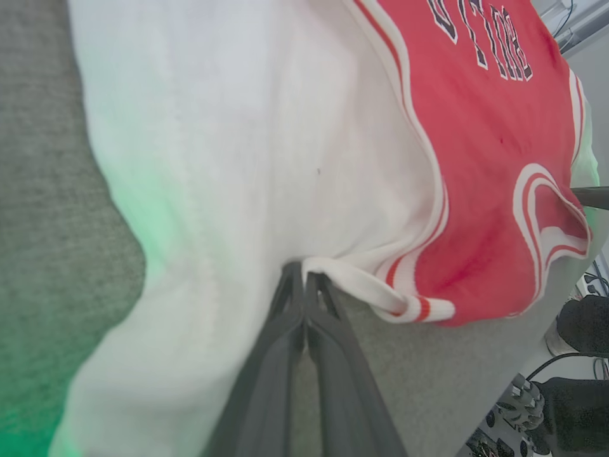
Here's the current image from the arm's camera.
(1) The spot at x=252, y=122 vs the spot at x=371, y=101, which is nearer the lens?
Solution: the spot at x=252, y=122
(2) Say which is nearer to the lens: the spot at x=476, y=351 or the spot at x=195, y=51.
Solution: the spot at x=195, y=51
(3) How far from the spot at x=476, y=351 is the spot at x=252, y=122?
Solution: 14.5 cm
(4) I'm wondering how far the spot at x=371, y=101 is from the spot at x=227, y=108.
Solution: 6.2 cm
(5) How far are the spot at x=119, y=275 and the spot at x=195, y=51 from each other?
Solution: 5.7 cm
